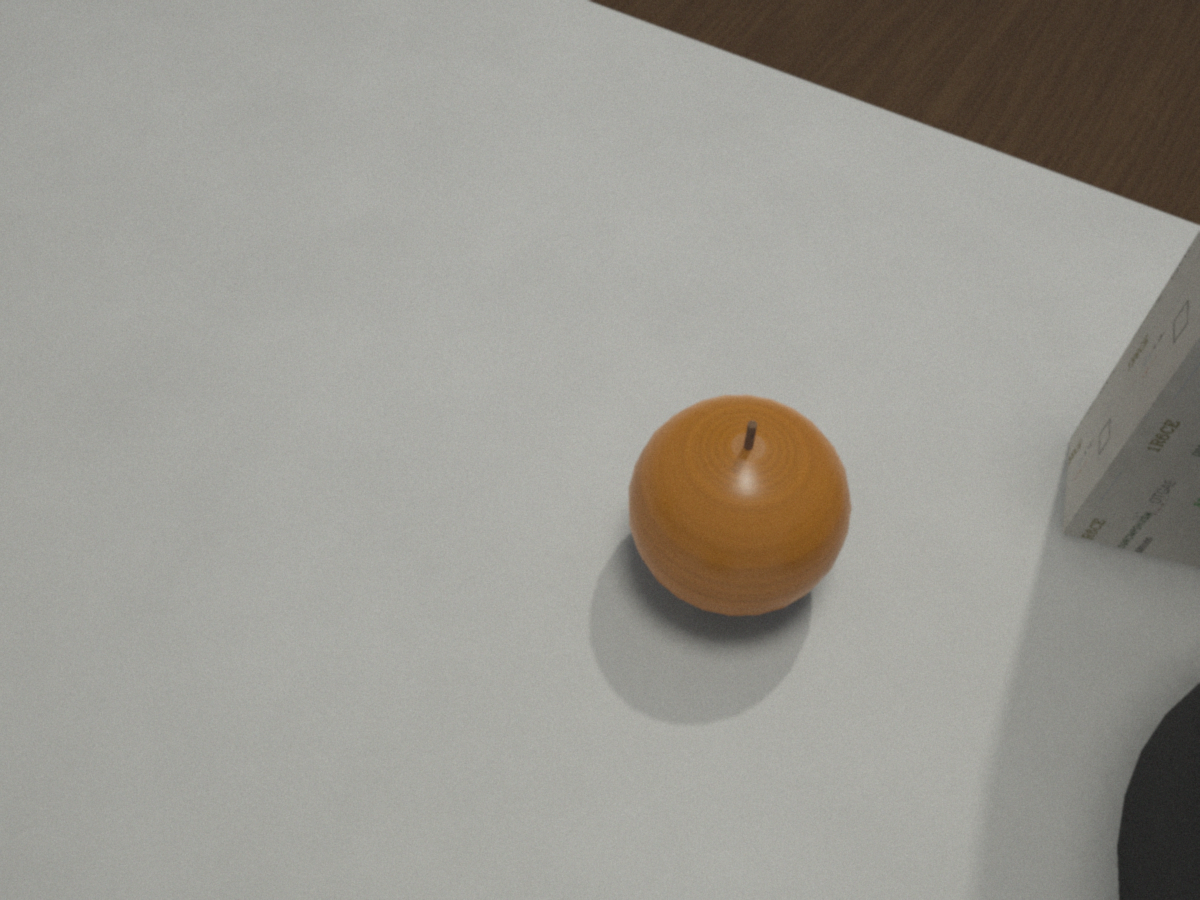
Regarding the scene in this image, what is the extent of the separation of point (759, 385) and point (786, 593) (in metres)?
0.101

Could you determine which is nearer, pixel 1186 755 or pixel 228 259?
pixel 1186 755

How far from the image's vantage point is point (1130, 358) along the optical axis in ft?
0.988

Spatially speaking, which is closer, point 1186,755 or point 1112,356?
point 1186,755

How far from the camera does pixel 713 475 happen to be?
27.3 centimetres

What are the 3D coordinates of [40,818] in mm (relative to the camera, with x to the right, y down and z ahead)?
(-151, 99, 282)

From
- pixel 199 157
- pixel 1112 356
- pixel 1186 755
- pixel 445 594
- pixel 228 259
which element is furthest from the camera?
pixel 199 157

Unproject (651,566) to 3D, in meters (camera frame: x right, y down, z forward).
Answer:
(0.014, 0.033, 0.292)

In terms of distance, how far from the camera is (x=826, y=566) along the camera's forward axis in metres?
0.285

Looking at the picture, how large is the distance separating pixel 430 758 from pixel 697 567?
3.61 inches

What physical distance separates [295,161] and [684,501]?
0.831 ft

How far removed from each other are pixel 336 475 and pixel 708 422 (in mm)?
131

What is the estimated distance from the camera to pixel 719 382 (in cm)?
36.3

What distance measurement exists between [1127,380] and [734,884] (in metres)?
0.178

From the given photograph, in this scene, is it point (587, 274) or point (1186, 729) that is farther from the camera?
point (587, 274)

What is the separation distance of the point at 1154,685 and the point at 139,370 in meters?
0.343

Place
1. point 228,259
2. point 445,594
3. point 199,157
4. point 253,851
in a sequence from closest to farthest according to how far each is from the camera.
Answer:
point 253,851 → point 445,594 → point 228,259 → point 199,157

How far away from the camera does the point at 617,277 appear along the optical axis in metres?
0.392

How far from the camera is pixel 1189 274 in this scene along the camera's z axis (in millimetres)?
268

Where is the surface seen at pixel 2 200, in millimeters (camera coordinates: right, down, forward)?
(-241, -101, 421)

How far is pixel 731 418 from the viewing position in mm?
283

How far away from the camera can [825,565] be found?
0.931 ft

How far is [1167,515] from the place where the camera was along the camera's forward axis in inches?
11.97
